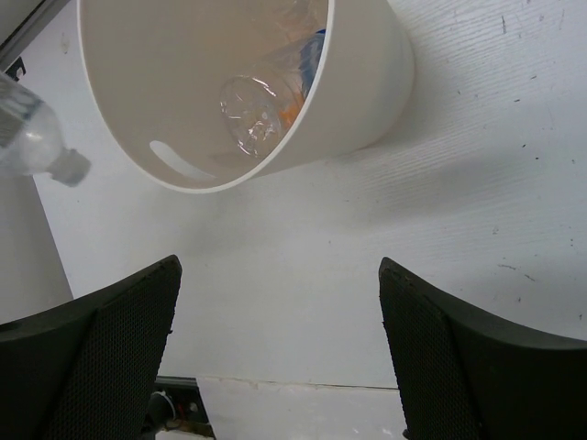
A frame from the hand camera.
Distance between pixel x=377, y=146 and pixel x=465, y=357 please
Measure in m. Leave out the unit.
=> 0.357
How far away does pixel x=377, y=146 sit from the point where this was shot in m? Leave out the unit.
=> 0.406
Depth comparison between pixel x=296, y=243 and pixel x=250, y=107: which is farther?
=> pixel x=296, y=243
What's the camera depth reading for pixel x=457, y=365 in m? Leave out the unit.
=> 0.077
